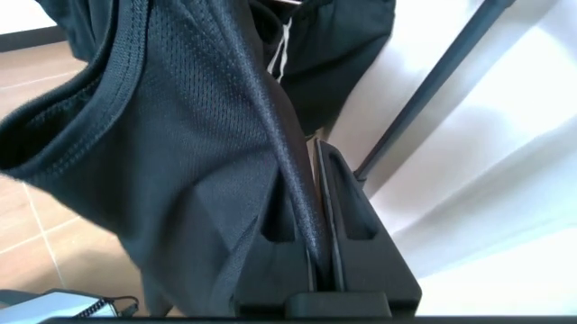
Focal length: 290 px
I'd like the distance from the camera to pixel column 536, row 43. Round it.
Roughly 39 cm
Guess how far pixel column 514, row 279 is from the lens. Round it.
Roughly 53 cm
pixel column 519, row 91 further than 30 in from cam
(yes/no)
No
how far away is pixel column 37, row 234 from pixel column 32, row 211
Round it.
Roughly 10 cm
